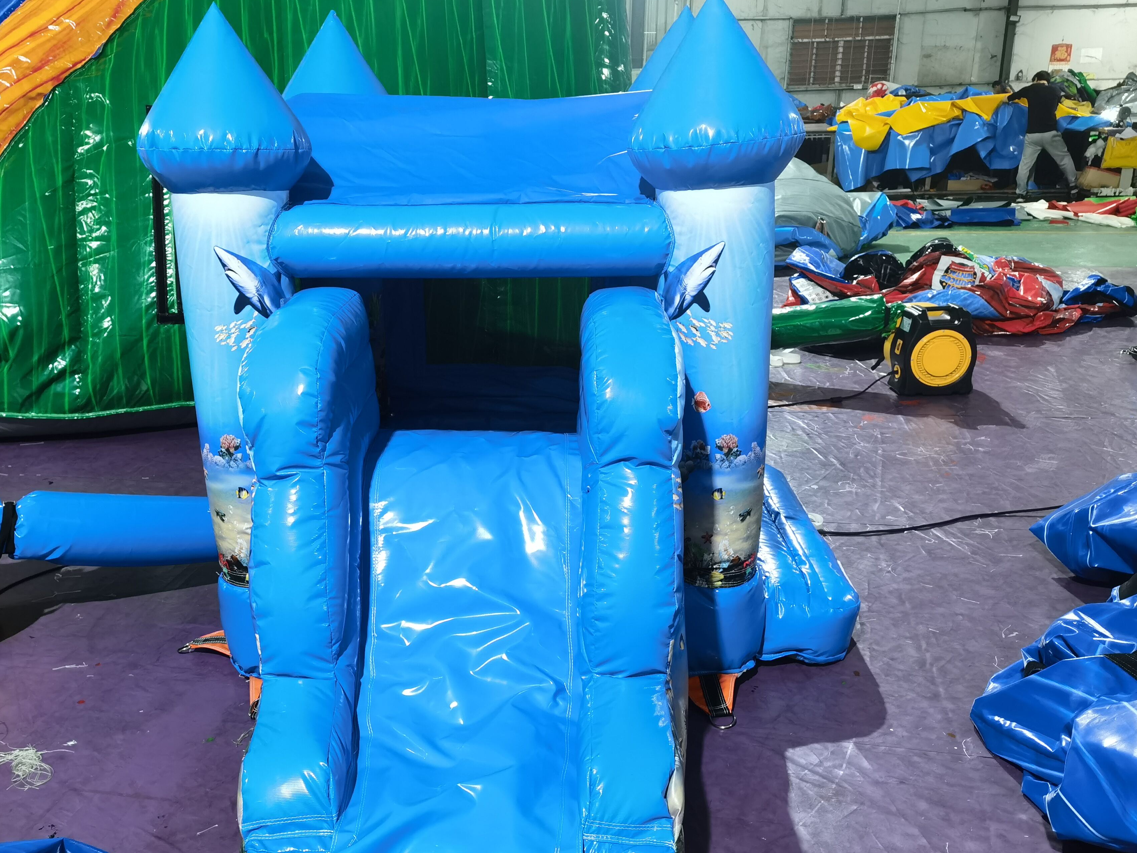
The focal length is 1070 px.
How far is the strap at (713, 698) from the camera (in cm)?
219.3
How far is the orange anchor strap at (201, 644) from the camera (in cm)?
247.1
